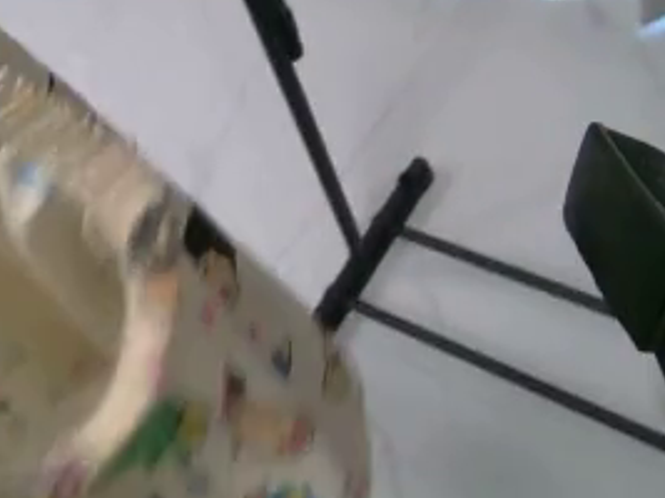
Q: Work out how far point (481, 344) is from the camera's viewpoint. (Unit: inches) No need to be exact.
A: 46in
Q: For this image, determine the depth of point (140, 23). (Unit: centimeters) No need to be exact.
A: 174cm
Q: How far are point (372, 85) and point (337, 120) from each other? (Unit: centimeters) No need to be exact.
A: 9cm
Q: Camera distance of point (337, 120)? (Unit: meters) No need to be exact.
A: 1.46m
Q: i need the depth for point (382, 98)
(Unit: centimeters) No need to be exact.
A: 146cm
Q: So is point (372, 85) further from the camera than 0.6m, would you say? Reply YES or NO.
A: YES
